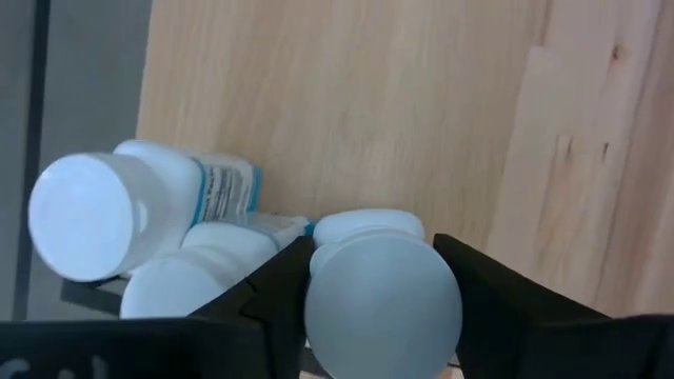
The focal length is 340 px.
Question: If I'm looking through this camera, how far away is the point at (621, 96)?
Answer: About 10.6 inches.

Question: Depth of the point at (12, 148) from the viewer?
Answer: About 60.4 inches.

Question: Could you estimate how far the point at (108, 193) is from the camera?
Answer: About 3.9 inches.

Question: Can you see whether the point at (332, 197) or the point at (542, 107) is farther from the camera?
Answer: The point at (542, 107).

